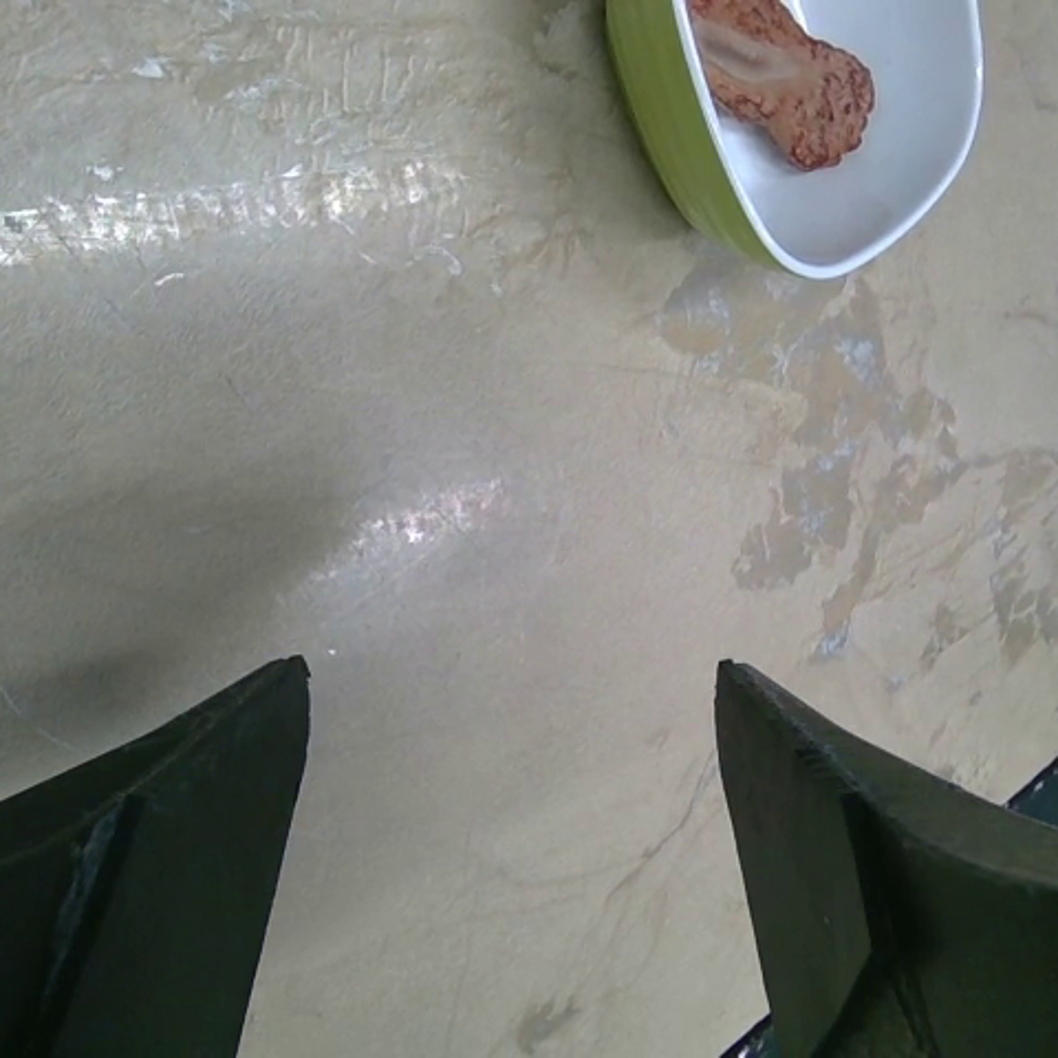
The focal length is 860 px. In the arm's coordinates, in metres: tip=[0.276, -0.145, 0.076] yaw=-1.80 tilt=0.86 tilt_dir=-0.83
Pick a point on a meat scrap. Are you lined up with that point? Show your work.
Meat scrap: pixel (779, 78)
Going straight down, the gripper lands at: (363, 599)
Offset right in the picture ≈ 0.107 m
Offset up in the picture ≈ 0.130 m
Picture right, in the arm's axes = (cos(yaw), sin(yaw)) = (cos(-1.80), sin(-1.80)) = (-0.227, -0.974)
Picture up, in the arm's axes = (-sin(yaw), cos(yaw)) = (0.974, -0.227)
Move = offset right × picture right + offset up × picture up = 0.107 × (-0.227, -0.974) + 0.130 × (0.974, -0.227) = (0.102, -0.134) m
New position = tip + move = (0.276, -0.145) + (0.102, -0.134) = (0.378, -0.279) m
Length of the move = √(0.102² + (-0.134)²) = 0.168 m
Lined up (within 0.02 m)? 0.168 ≥ 0.02, so no
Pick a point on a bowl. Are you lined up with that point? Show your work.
Bowl: pixel (818, 221)
Going straight down, the gripper lands at: (363, 599)
Offset right in the picture ≈ 0.120 m
Offset up in the picture ≈ 0.095 m
Picture right, in the arm's axes = (cos(yaw), sin(yaw)) = (cos(-1.80), sin(-1.80)) = (-0.227, -0.974)
Picture up, in the arm's axes = (-sin(yaw), cos(yaw)) = (0.974, -0.227)
Move = offset right × picture right + offset up × picture up = 0.120 × (-0.227, -0.974) + 0.095 × (0.974, -0.227) = (0.065, -0.138) m
New position = tip + move = (0.276, -0.145) + (0.065, -0.138) = (0.341, -0.283) m
Length of the move = √(0.065² + (-0.138)²) = 0.153 m
Lined up (within 0.02 m)? 0.153 ≥ 0.02, so no
